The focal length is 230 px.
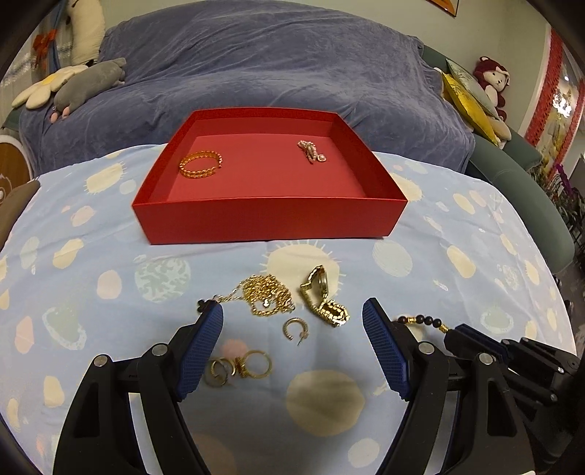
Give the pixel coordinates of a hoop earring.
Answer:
(293, 328)

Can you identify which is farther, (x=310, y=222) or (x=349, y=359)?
(x=310, y=222)

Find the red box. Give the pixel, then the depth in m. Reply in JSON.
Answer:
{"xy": [271, 219], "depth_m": 0.181}

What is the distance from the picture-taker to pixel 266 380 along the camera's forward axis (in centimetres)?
13.0

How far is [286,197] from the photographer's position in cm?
16.6

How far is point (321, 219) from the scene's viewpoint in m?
0.189

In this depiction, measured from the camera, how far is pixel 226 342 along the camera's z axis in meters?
0.143

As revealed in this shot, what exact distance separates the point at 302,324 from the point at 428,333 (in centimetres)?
11.4

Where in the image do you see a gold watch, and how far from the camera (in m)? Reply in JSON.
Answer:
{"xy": [322, 296], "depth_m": 0.167}

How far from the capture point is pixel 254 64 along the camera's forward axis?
77.0cm

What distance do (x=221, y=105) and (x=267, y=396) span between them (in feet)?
2.497

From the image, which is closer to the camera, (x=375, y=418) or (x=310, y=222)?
(x=375, y=418)

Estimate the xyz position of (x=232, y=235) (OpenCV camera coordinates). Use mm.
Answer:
(-52, -9, 189)

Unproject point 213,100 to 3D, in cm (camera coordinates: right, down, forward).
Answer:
(-26.0, -47.0, 58.9)

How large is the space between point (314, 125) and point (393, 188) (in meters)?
0.212

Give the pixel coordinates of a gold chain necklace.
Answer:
(265, 294)

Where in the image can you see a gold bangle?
(201, 165)

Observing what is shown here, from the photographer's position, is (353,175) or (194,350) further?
(353,175)

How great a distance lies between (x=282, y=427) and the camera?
0.358 ft

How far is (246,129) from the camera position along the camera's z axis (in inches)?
13.06

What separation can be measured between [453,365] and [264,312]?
0.130 metres

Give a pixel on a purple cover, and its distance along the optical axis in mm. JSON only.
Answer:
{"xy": [274, 66], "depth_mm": 782}

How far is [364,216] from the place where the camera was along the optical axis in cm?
19.3
